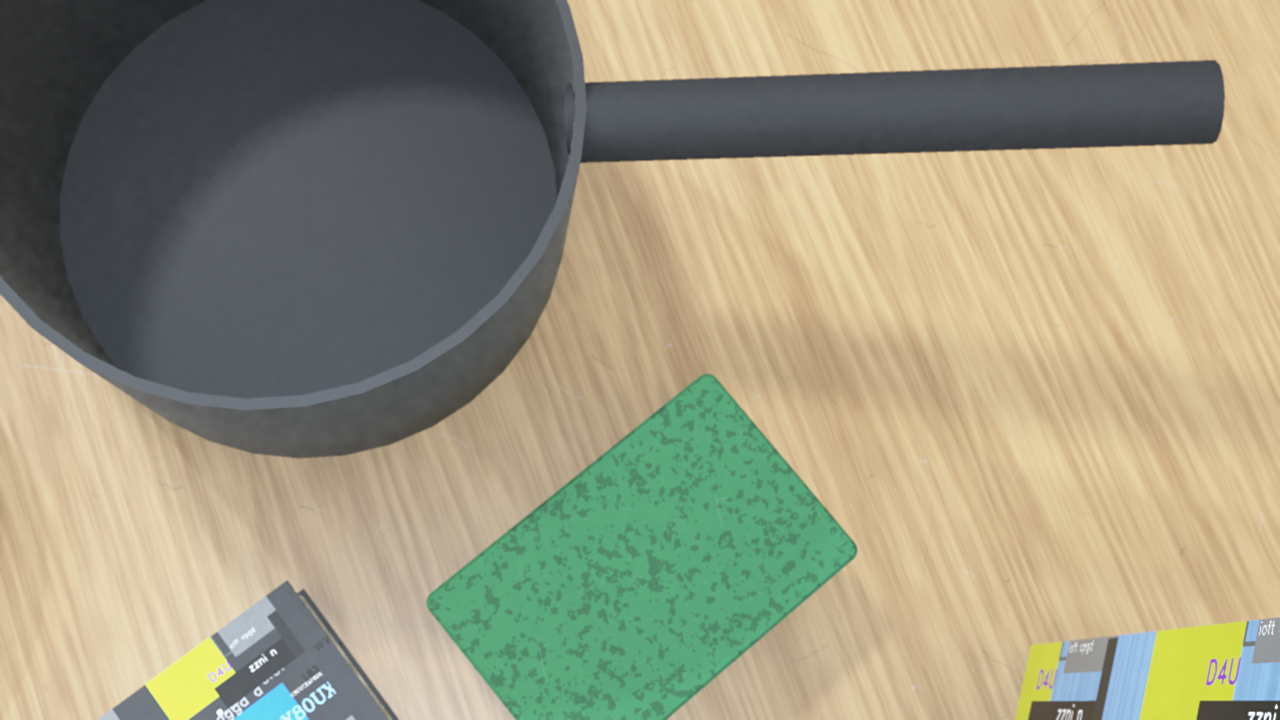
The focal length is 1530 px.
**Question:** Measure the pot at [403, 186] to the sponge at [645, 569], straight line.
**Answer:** My estimate is 15.1 cm.

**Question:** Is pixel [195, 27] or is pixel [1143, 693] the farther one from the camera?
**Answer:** Pixel [195, 27], I'd say.

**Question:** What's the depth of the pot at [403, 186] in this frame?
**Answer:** It's roughly 49.7 cm from the lens.

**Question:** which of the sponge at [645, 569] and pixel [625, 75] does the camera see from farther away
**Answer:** I think pixel [625, 75].

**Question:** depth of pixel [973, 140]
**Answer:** I'd estimate 40.5 cm.

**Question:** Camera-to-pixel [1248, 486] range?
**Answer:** That's 50.1 cm.

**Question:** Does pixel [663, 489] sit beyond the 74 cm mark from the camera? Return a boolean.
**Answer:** false

